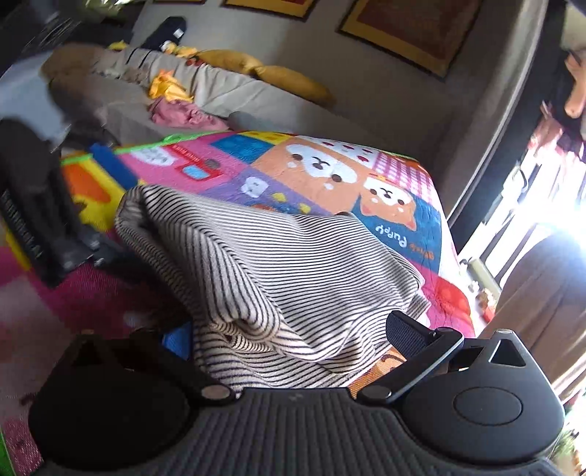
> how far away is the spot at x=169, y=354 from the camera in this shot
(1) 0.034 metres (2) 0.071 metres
2
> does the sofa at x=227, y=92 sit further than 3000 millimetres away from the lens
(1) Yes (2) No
2
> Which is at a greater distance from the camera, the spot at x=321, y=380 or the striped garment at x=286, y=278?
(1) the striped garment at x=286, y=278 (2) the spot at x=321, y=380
1
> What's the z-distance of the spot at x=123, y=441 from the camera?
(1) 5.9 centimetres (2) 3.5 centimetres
2
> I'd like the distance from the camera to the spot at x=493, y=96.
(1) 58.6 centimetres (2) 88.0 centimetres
1
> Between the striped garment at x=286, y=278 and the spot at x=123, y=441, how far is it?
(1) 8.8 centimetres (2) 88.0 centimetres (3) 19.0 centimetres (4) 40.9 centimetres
3
